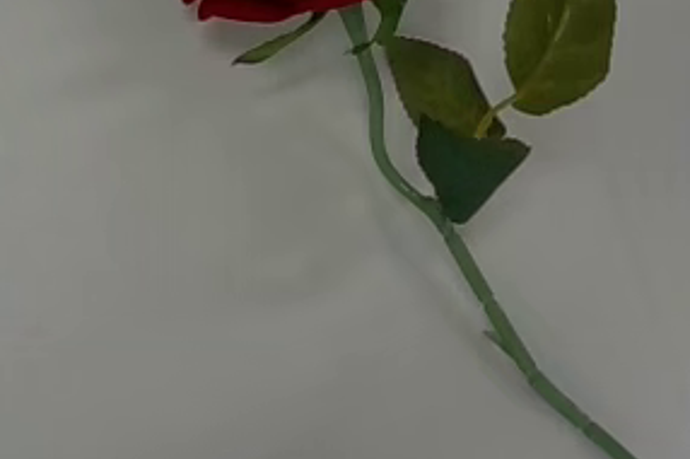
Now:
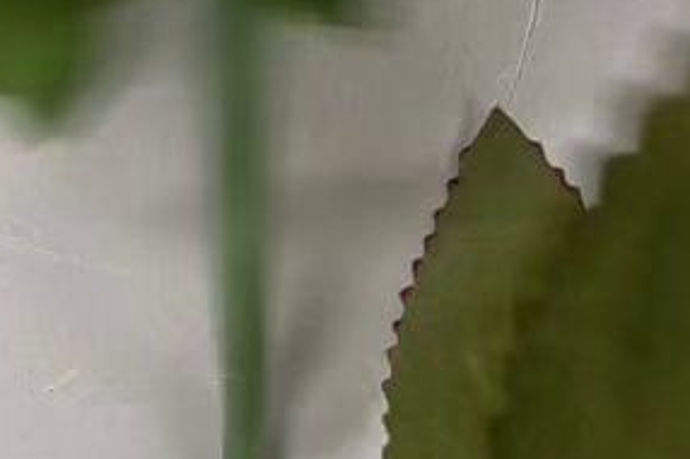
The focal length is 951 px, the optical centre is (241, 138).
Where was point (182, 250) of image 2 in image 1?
[325, 100]
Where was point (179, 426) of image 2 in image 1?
[334, 158]
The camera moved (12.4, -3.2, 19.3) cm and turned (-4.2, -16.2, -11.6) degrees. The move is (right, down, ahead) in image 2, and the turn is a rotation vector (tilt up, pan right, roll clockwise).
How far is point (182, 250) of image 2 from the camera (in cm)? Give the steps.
Same point in image 1: (325, 100)
Lens distortion: small
Corrected for the turn = (325, 100) rotated by (4.2, 16.2, 11.6) degrees = (624, 72)
Shift in x = 624 - 182 = 442 px
Pixels from centre = 624 - 241 = 383 px
Depth = (focal length * move right - pixels from centre * move ahead) / shift = (951 * 12.4 - 383 * 19.3) / 442 = (11792.4 - 7391.9) / 442 = 4400.5 / 442 = 10.0 cm
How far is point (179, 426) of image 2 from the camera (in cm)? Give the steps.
Same point in image 1: (334, 158)
Lens distortion: small
Corrected for the turn = (334, 158) rotated by (4.2, 16.2, 11.6) degrees = (620, 135)
Shift in x = 620 - 179 = 441 px
Pixels from centre = 620 - 241 = 379 px
Depth = (focal length * move right - pixels from centre * move ahead) / shift = (951 * 12.4 - 379 * 19.3) / 441 = (11792.4 - 7314.7) / 441 = 4477.7 / 441 = 10.2 cm
